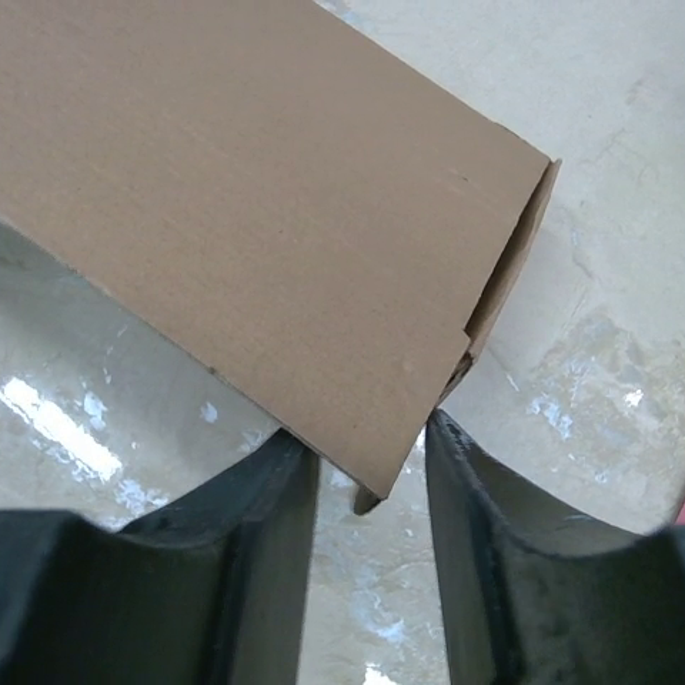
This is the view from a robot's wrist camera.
Say whether the small cardboard box @ (293, 203) is more than 4.7 centimeters off the line the gripper points along.
Nope.
In the direction the gripper is pointing, would moving 3.3 centimeters take the fingertips beyond the small cardboard box @ (293, 203)?
Nope.
